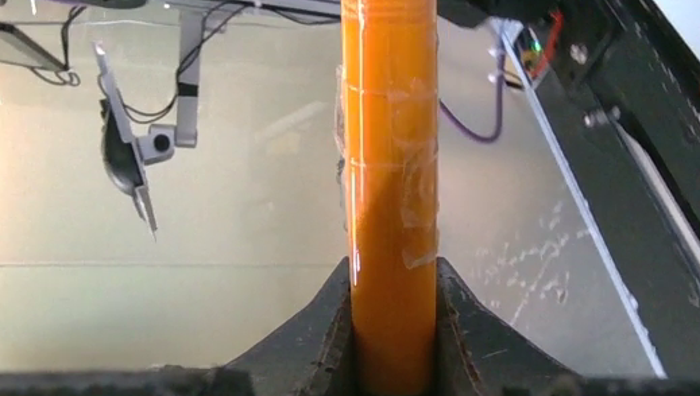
Query: Estimate the true distance between point column 323, row 306 and point column 413, row 270. Round it. Tell me briefly.
Result: Point column 323, row 306 and point column 413, row 270 sit about 2 centimetres from each other.
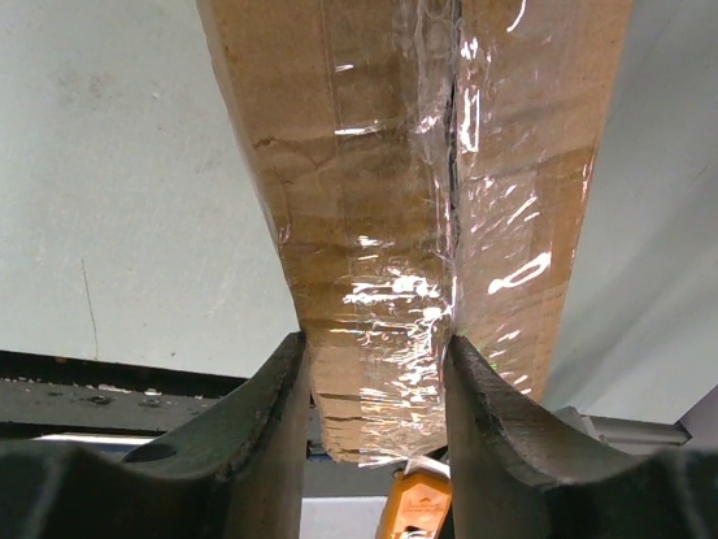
Query: Estimate the true distance between point column 113, row 9 and point column 39, row 118. Round it. Tell me briefly.
Result: Point column 113, row 9 and point column 39, row 118 sit about 6 centimetres from each other.
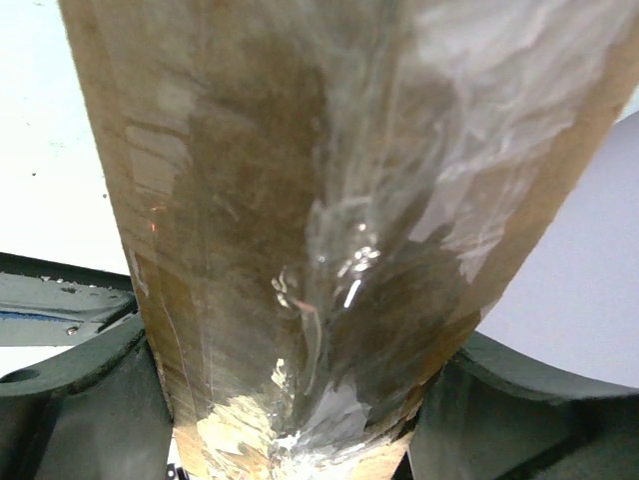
Query: Estimate the true distance between point column 307, row 240 and point column 434, row 326. Round it. Tell me briefly.
Result: Point column 307, row 240 and point column 434, row 326 sit about 3 centimetres from each other.
